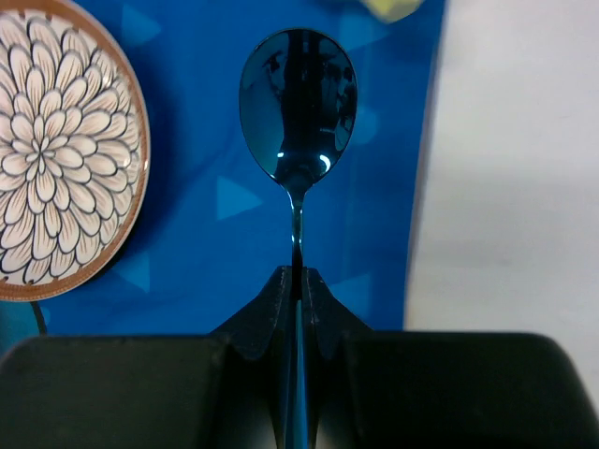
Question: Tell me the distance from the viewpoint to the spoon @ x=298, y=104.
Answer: About 133 millimeters

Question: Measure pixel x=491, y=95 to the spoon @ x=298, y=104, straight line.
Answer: About 154 millimeters

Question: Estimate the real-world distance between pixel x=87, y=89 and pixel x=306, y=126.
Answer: About 196 millimeters

